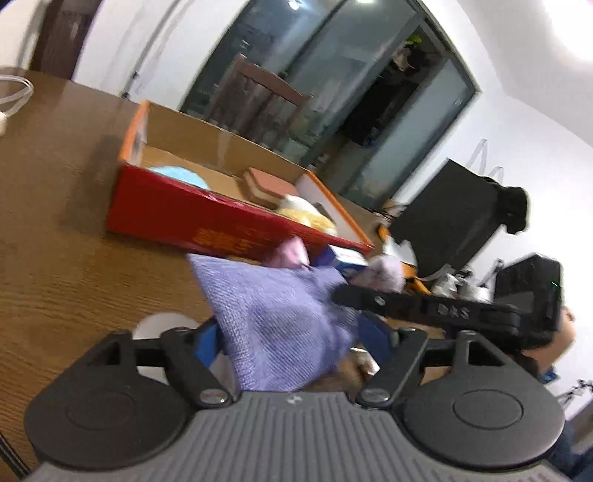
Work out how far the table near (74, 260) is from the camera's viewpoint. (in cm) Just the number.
16.5
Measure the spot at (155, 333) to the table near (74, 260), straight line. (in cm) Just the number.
10.1
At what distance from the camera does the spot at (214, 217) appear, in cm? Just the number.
24.0
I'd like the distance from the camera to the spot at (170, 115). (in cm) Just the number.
34.9
